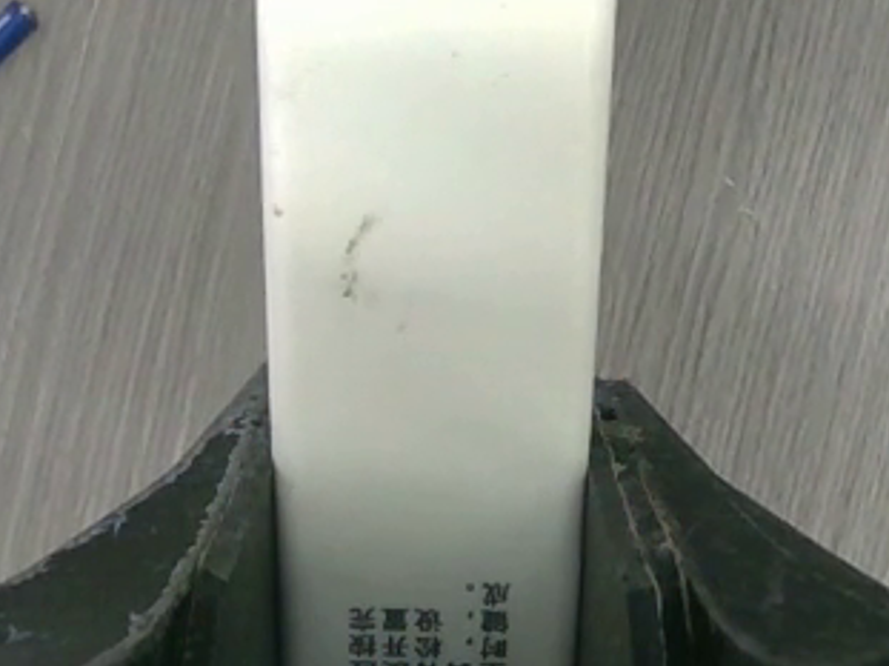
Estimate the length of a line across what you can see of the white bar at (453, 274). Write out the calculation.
Actual size ≈ 2.8 cm
Endpoints: (267, 274), (598, 274)
Size in the image = 598 - 267 = 331 px
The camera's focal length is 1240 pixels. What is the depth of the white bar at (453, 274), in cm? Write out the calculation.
Depth = focal length * actual size / size in the image = 1240 * 2.8 / 331 = 10.5 cm
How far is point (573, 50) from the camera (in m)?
0.099
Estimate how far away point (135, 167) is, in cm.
38.3
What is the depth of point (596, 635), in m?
0.118
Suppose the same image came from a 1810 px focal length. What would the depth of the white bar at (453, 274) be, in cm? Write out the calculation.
Depth = focal length * actual size / size in the image = 1810 * 2.8 / 331 = 15.3 cm
